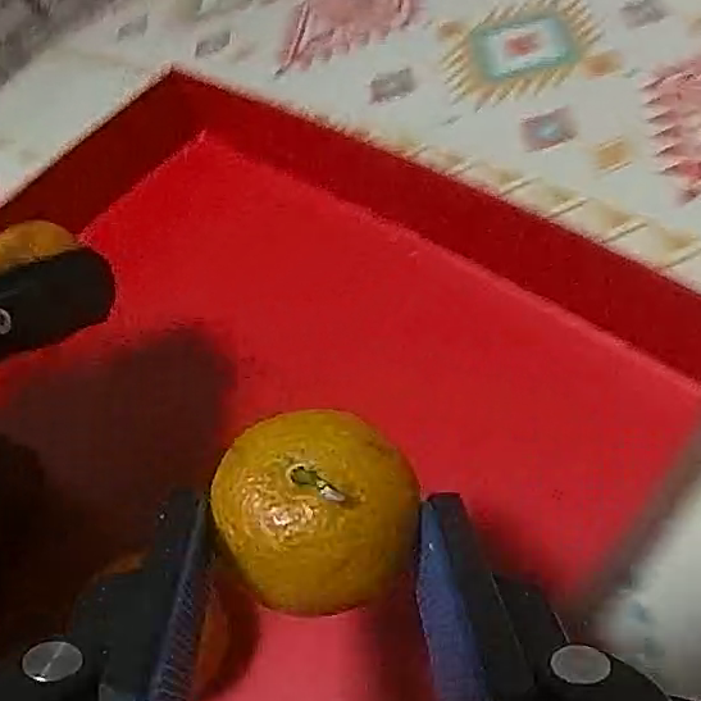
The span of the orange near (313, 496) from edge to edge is 3.1 centimetres.
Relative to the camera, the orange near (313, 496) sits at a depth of 11.1 centimetres.
